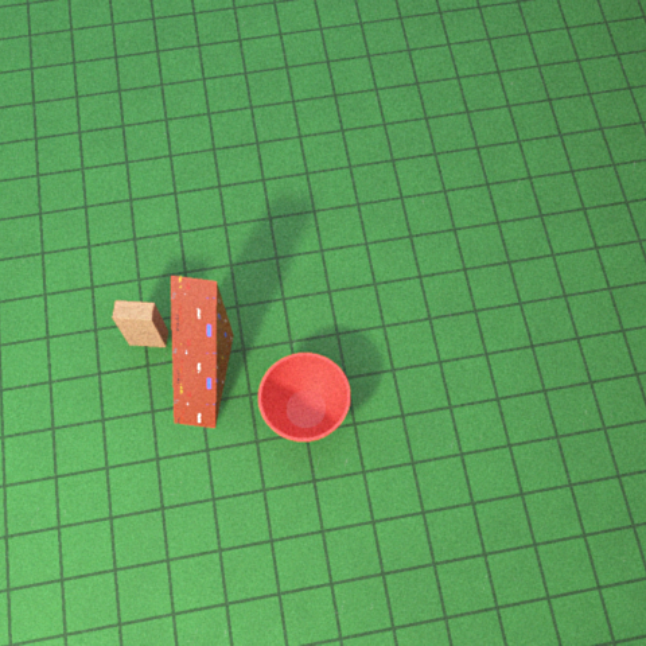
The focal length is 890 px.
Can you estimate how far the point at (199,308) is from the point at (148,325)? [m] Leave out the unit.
0.09
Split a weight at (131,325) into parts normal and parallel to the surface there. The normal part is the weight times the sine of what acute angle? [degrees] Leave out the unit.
1
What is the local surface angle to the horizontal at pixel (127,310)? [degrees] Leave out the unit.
1
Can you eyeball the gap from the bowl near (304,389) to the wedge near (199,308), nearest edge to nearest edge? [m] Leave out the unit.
0.05
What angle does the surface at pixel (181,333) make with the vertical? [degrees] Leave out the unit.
37
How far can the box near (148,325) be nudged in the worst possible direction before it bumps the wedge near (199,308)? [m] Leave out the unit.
0.03
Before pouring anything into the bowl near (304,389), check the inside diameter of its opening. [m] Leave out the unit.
0.10
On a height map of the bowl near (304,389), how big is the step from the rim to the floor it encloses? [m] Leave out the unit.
0.05
